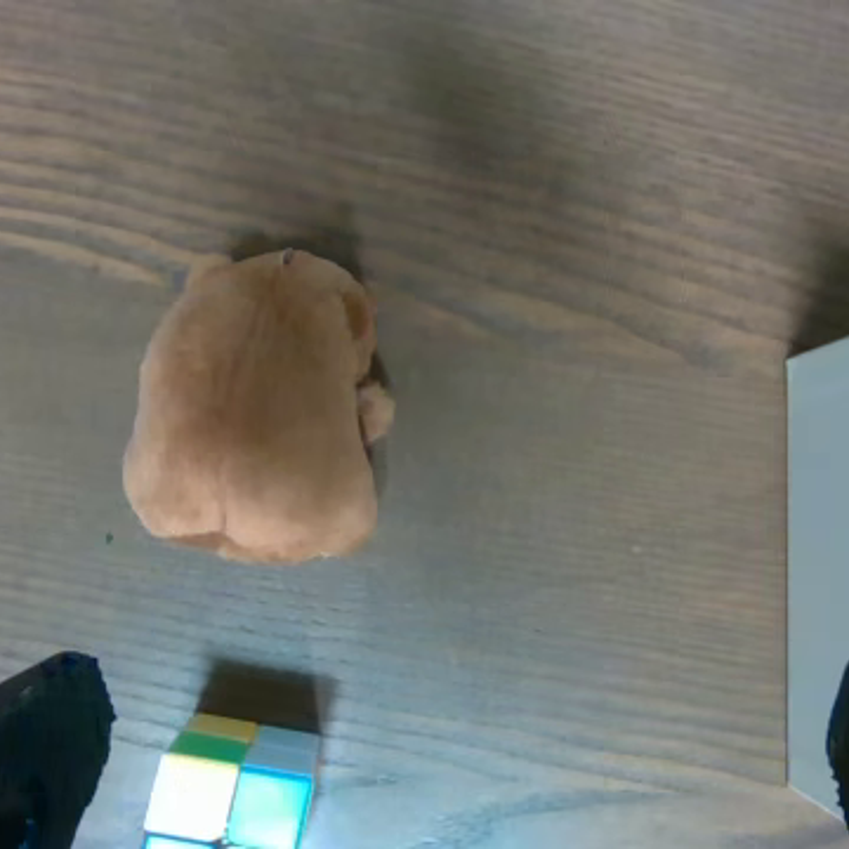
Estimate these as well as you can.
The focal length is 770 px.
Distance and direction, both horizontal and vertical, from the gripper's aim to the multicoloured plastic cube in cm? Round it. Spell it out.
Left by seven centimetres, down by fifteen centimetres
Distance the end effector must still advance to draw level with the brown plush toy in cm? Round it. Spell it out.
Fourteen centimetres
Please estimate how far the multicoloured plastic cube lies ahead of the gripper tips along its pointing axis. I need it in cm. Round it. Spell it out.
Ten centimetres
Are you pointing at the brown plush toy closely enough that the miss is under 4.5 centimetres?
No
